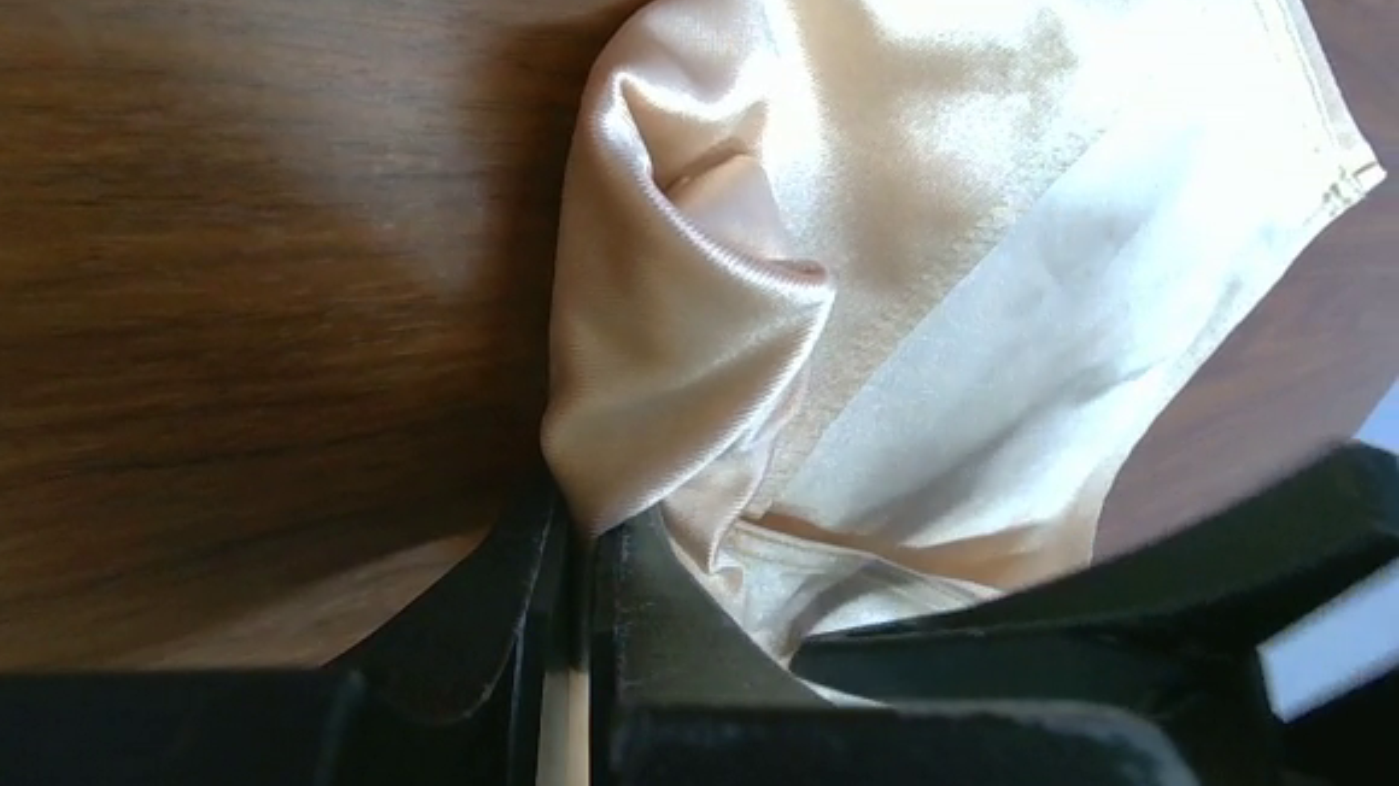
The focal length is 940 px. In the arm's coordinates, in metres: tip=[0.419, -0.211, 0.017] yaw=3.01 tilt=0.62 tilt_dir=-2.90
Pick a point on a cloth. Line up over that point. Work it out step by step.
Cloth: pixel (934, 179)
Where the gripper would land: (579, 473)
Error right in the image ≈ 0.059 m
Error up in the image ≈ 0.041 m
Image right, in the arm's axes = (cos(yaw), sin(yaw)) = (cos(3.01), sin(3.01)) = (-0.991, 0.131)
Image up, in the arm's axes = (-sin(yaw), cos(yaw)) = (-0.131, -0.991)
Move = error right × image right + error up × image up = 0.059 × (-0.991, 0.131) + 0.041 × (-0.131, -0.991) = (-0.064, -0.033) m
Goal = tip + move = (0.419, -0.211) + (-0.064, -0.033) = (0.355, -0.244) m
Length of the move = √((-0.064)² + (-0.033)²) = 0.072 m
Already lined up (within 0.02 m)? 0.072 ≥ 0.02, so no
